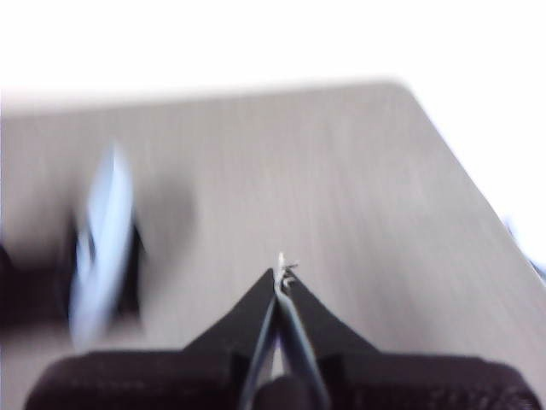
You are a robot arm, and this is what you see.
Input: Depth check: is the spot at pixel column 3, row 69 in front of the spot at pixel column 81, row 239 from the camera's point of view? Return a boolean.
Output: False
Input: How far back from the lens is the spot at pixel column 447, row 143?
Output: About 72.1 cm.
Input: Compare the depth of the spot at pixel column 19, row 209 and the spot at pixel column 415, row 35; which is closer to the camera?
Output: The spot at pixel column 19, row 209.
Input: What distance is the spot at pixel column 150, row 102 from the camera at?
Output: About 75.2 cm.
Input: How far is the spot at pixel column 306, row 125 from me, looking through this camera?
Output: About 73.4 cm.
